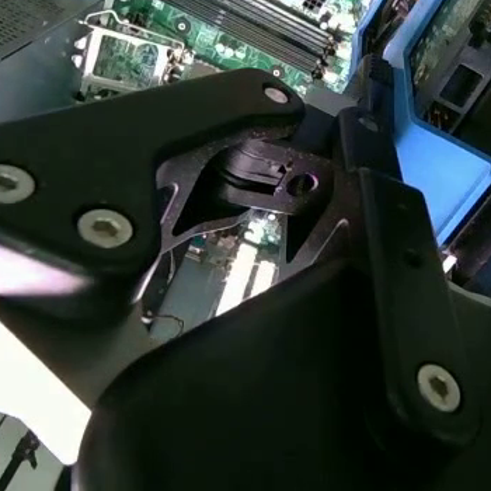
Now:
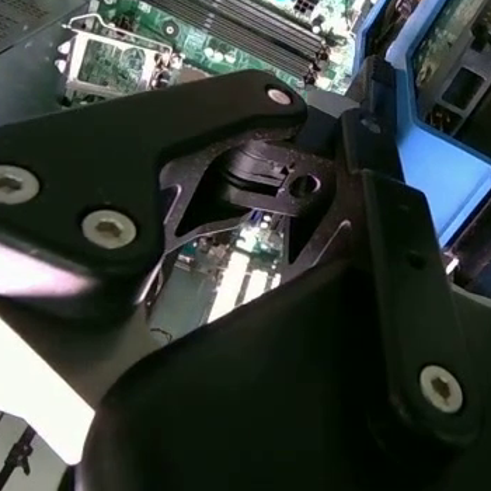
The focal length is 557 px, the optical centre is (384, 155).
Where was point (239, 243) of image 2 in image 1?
[247, 235]
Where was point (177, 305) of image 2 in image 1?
[188, 294]
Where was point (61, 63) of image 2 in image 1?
[77, 58]
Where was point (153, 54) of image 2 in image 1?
[166, 49]
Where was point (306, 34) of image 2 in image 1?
[314, 30]
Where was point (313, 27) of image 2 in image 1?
[321, 23]
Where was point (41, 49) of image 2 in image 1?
[58, 45]
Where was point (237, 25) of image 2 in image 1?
[247, 22]
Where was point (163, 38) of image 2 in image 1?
[175, 34]
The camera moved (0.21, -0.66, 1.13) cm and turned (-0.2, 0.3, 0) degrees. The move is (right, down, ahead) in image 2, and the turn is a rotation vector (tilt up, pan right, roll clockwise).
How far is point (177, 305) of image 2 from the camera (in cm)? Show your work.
Match in image 1: (188, 294)
Lens distortion: small
Without the rotation = (188, 294) rotated by (0.2, -0.3, 0) degrees = (185, 292)
Disparity in y = 292 − 305 = -13 px
Pixels from centre = 292 − 155 = 137 px
Depth = (focal length × move down − pixels from centre × move ahead) ÷ disparity = (557 × (-0.66) − 137 × 1.13) ÷ (-13) = (-367.62 − 154.81) ÷ (-13) = -522.43 ÷ (-13) = 40.2 cm
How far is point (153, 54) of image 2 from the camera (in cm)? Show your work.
Match in image 1: (166, 49)
Lens distortion: small
Without the rotation = (166, 49) rotated by (0.2, -0.3, 0) degrees = (162, 47)
Disparity in x = 162 − 153 = 9 px, too small to triangulate
Estimated depth ≈ 39.1 cm
